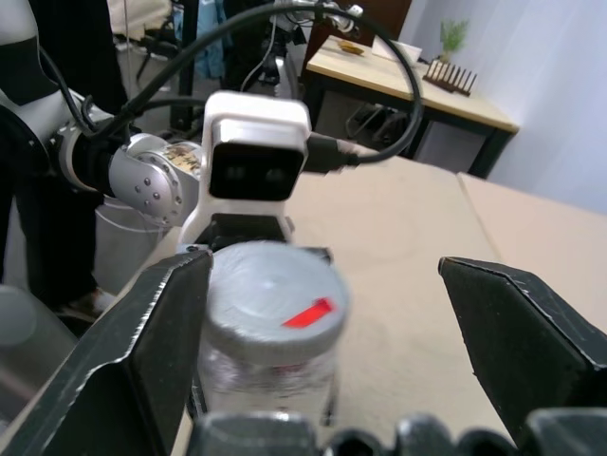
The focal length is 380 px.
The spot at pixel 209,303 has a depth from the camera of 109 mm.
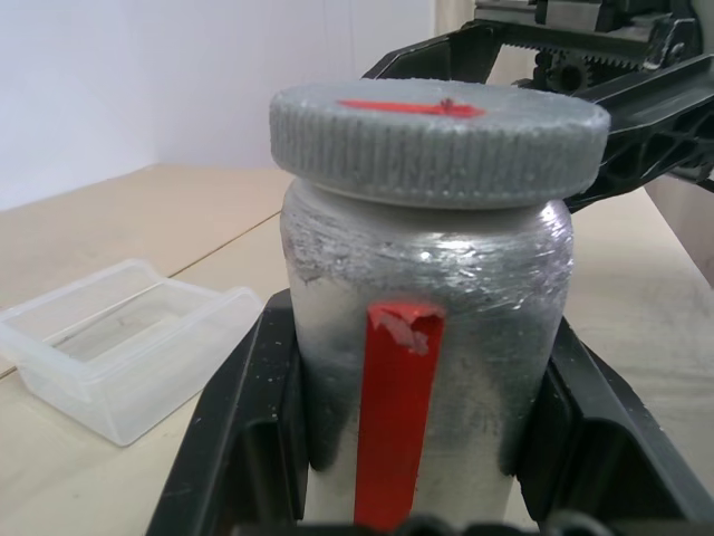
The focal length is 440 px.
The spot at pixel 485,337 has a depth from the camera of 58 mm.
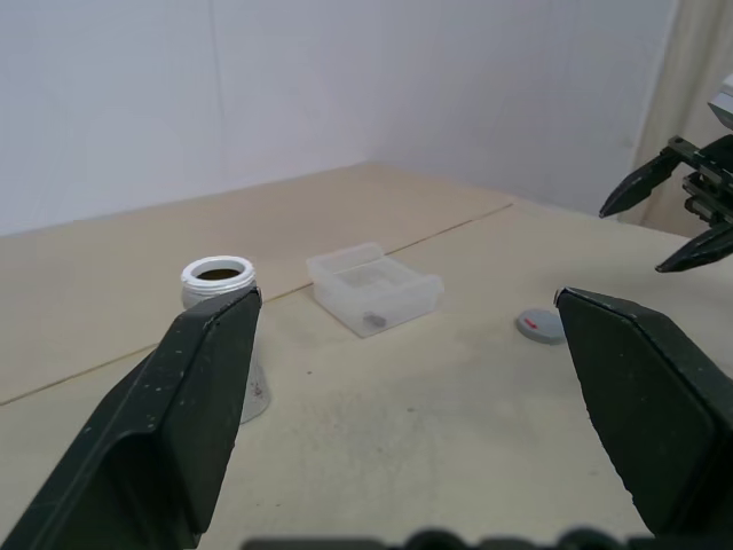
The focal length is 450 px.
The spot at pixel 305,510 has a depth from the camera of 248 mm.
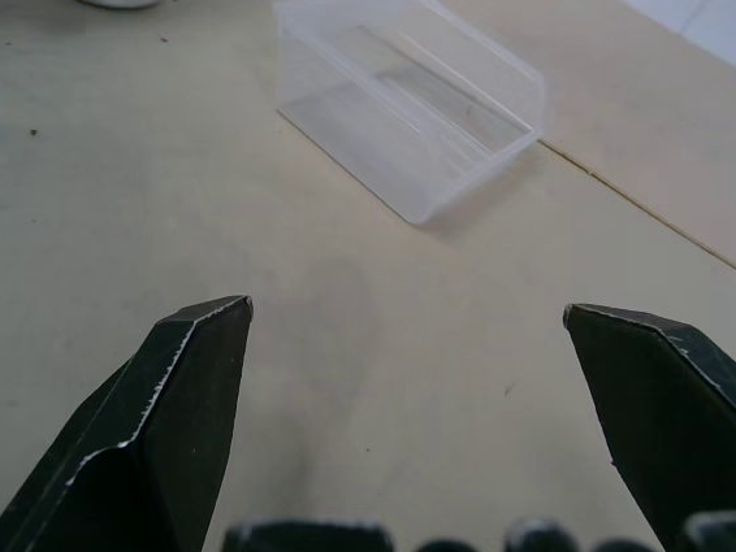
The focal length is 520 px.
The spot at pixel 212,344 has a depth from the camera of 81 mm.
